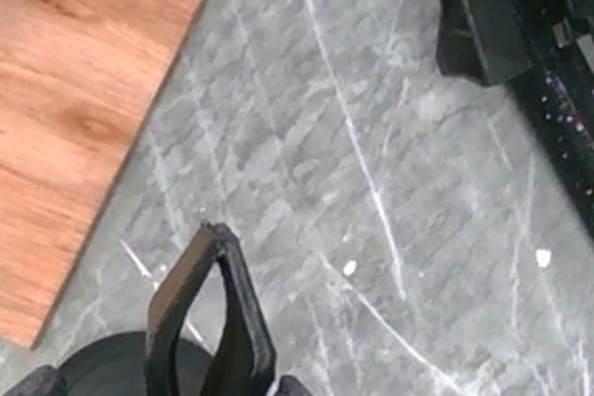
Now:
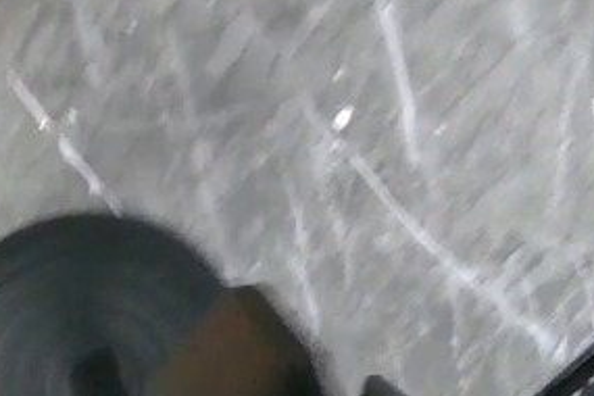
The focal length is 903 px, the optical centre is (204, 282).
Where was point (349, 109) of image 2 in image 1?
[354, 261]
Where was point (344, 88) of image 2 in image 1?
[350, 247]
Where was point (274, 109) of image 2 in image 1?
[301, 262]
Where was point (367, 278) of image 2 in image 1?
[373, 380]
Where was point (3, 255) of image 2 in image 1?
[115, 360]
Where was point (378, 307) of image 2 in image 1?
out of view
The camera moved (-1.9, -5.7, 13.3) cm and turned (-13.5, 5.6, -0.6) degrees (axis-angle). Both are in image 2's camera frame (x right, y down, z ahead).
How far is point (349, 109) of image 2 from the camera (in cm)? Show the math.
Same point in image 1: (354, 261)
Lens distortion: small
Without the rotation = (354, 261) rotated by (13.5, -5.6, 0.6) degrees = (269, 45)
Parallax in x = 269 − 349 = -80 px
Pixels from centre = 269 − 204 = 65 px
Depth = (focal length × move right − pixels from centre × move ahead) ÷ parallax = (903 × (-1.9) − 65 × 13.3) ÷ (-80) = (-1715.7 − 864.5) ÷ (-80) = -2580.2 ÷ (-80) = 32.3 cm
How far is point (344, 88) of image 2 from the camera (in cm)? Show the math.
Same point in image 1: (350, 247)
Lens distortion: small
Without the rotation = (350, 247) rotated by (13.5, -5.6, 0.6) degrees = (265, 30)
Parallax in x = 265 − 344 = -79 px
Pixels from centre = 265 − 204 = 61 px
Depth = (focal length × move right − pixels from centre × move ahead) ÷ parallax = (903 × (-1.9) − 61 × 13.3) ÷ (-79) = (-1715.7 − 811.3) ÷ (-79) = -2527 ÷ (-79) = 32.0 cm
